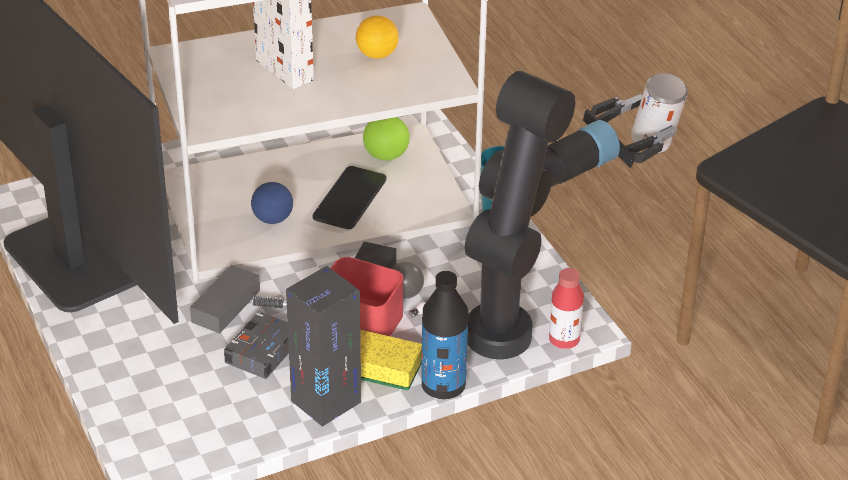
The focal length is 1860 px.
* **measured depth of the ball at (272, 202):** 2.92 metres
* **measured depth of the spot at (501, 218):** 2.62 metres
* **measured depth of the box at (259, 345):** 2.72 metres
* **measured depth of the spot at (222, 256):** 2.90 metres
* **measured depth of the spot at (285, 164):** 3.08 metres
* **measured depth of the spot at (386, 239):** 2.95 metres
